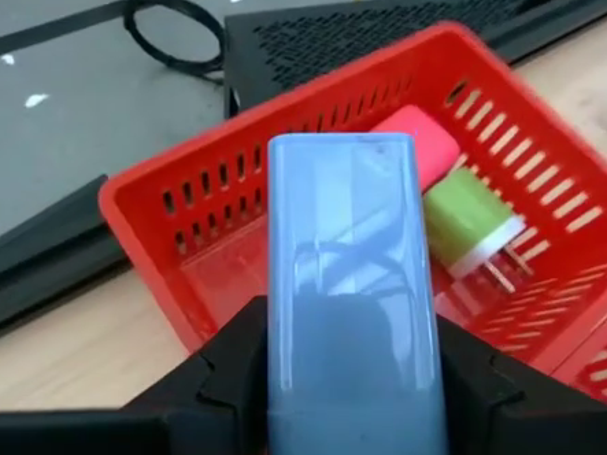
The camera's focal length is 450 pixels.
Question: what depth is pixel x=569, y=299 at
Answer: Approx. 147 mm.

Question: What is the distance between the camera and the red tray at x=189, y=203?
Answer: Approx. 153 mm.

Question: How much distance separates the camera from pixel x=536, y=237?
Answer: Approx. 185 mm.

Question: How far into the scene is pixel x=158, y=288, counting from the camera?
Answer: Approx. 114 mm.

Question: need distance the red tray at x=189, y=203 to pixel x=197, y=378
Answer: Approx. 97 mm.

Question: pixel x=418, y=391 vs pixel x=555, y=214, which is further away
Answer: Pixel x=555, y=214.

